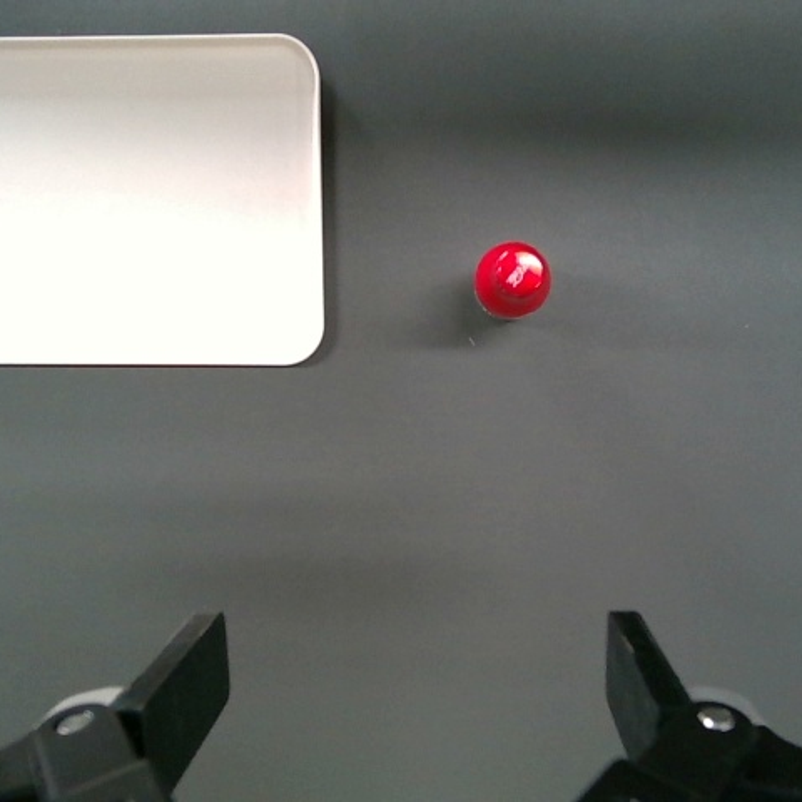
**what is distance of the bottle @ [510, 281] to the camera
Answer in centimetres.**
~41.3 centimetres

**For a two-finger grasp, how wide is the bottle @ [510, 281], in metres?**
~0.052 metres

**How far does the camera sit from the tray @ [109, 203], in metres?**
~0.529 metres

